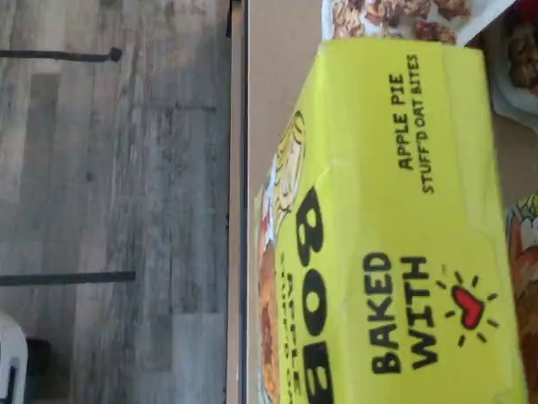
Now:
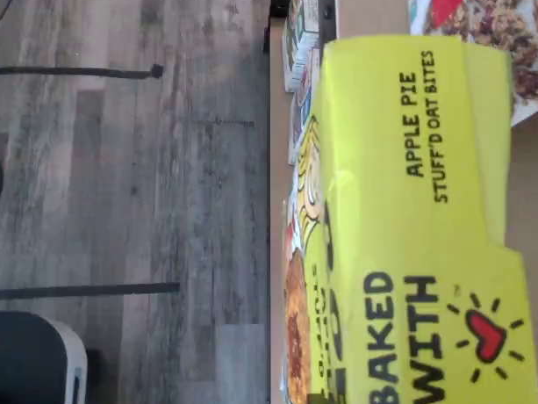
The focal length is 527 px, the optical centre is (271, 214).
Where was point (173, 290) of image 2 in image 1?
[129, 279]
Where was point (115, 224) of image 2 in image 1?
[69, 211]
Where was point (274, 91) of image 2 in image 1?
[235, 76]
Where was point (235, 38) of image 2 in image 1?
[198, 21]
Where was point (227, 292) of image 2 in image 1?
[185, 280]
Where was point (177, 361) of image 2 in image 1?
[132, 351]
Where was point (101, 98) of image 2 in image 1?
[57, 82]
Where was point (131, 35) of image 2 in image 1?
[89, 17]
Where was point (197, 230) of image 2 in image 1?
[155, 218]
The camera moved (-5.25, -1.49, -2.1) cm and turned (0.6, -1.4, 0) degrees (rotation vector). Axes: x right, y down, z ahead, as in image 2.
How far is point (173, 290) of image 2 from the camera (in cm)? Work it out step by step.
Match in image 1: (129, 279)
Lens distortion: small
With the camera's turn undone = (129, 279) rotated by (-0.6, 1.4, 0) degrees = (143, 284)
Shift in x = 143 − 173 = -30 px
Pixels from centre = 143 − 271 = -128 px
Depth = (focal length × move right − pixels from centre × move ahead) / shift = (527 × (-5.25) − (-128) × (-2.1)) / (-30) = (-2766.75 − 268.8) / (-30) = -3035.55 / (-30) = 101.2 cm
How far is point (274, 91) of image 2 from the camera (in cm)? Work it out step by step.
Match in image 1: (235, 76)
Lens distortion: small
With the camera's turn undone = (235, 76) rotated by (-0.6, 1.4, 0) degrees = (248, 82)
Shift in x = 248 − 274 = -26 px
Pixels from centre = 248 − 271 = -23 px
Depth = (focal length × move right − pixels from centre × move ahead) / shift = (527 × (-5.25) − (-23) × (-2.1)) / (-26) = (-2766.75 − 48.3) / (-26) = -2815.05 / (-26) = 108.3 cm
